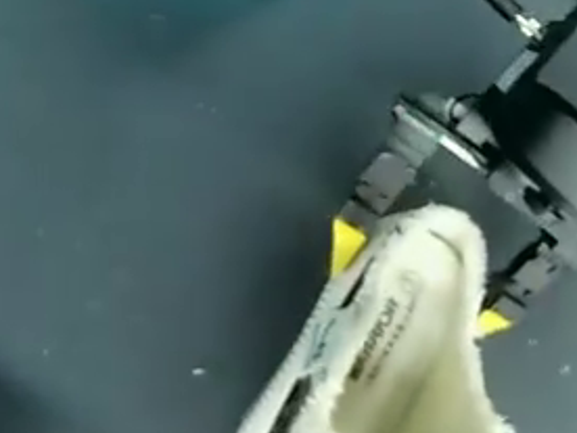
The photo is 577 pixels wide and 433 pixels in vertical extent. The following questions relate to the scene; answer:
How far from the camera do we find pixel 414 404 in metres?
0.221

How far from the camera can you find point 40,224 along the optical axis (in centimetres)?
24.5

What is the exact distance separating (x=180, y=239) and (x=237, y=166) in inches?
2.12

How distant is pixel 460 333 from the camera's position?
0.216 metres

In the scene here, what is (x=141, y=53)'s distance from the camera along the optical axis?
0.266m

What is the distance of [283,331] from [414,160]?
126mm

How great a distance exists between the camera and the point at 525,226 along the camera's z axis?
0.289 meters

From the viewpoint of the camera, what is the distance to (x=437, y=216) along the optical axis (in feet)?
0.761

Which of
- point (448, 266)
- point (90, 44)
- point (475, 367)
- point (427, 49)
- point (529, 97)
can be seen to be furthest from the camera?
point (427, 49)

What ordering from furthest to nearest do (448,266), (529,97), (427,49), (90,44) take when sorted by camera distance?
(427,49) → (90,44) → (448,266) → (529,97)

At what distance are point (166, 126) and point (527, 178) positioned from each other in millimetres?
204

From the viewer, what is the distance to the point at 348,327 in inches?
8.10

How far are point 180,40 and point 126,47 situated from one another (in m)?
0.037

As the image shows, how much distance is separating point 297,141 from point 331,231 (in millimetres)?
60

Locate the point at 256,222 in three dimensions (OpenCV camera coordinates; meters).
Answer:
(-0.019, 0.003, 0.264)

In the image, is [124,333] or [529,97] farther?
[124,333]

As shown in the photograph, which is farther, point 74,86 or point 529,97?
point 74,86

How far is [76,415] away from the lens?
23.3 centimetres

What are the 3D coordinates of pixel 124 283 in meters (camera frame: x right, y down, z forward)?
(-0.099, 0.035, 0.249)

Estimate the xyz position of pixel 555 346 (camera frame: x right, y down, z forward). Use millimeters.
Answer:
(201, 96, 282)

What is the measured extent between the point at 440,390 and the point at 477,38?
0.852 feet

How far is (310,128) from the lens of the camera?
0.275 metres
